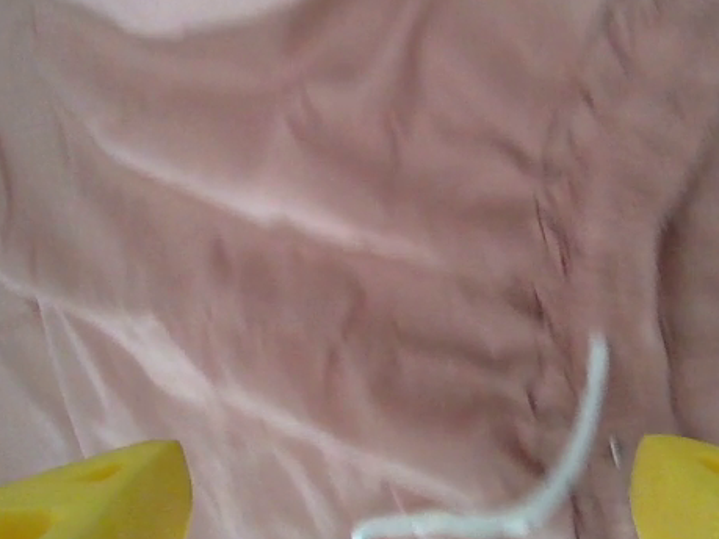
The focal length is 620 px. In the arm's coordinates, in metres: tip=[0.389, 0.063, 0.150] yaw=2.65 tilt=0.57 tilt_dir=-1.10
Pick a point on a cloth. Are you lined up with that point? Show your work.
Cloth: at (191, 65)
Going straight down, the gripper lands at: (593, 287)
Offset right in the picture ≈ -0.185 m
Offset up in the picture ≈ 0.088 m
Picture right, in the arm's axes = (cos(yaw), sin(yaw)) = (cos(2.65), sin(2.65)) = (-0.882, 0.472)
Picture up, in the arm's axes = (-sin(yaw), cos(yaw)) = (-0.472, -0.882)
Move = offset right × picture right + offset up × picture up = -0.185 × (-0.882, 0.472) + 0.088 × (-0.472, -0.882) = (0.122, -0.165) m
Goal = tip + move = (0.389, 0.063) + (0.122, -0.165) = (0.511, -0.102) m
Length of the move = √(0.122² + (-0.165)²) = 0.205 m
Lined up (within 0.02 m)? 0.205 ≥ 0.02, so no
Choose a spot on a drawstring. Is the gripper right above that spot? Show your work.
Drawstring: at (570, 463)
Going straight down, the gripper lands at: (593, 287)
Offset right in the picture ≈ -0.007 m
Offset up in the picture ≈ -0.068 m
Picture right, in the arm's axes = (cos(yaw), sin(yaw)) = (cos(2.65), sin(2.65)) = (-0.882, 0.472)
Picture up, in the arm's axes = (-sin(yaw), cos(yaw)) = (-0.472, -0.882)
Move = offset right × picture right + offset up × picture up = -0.007 × (-0.882, 0.472) + (-0.068) × (-0.472, -0.882) = (0.038, 0.057) m
Goal = tip + move = (0.389, 0.063) + (0.038, 0.057) = (0.427, 0.120) m
Length of the move = √(0.038² + 0.057²) = 0.069 m
Lined up (within 0.02 m)? 0.069 ≥ 0.02, so no
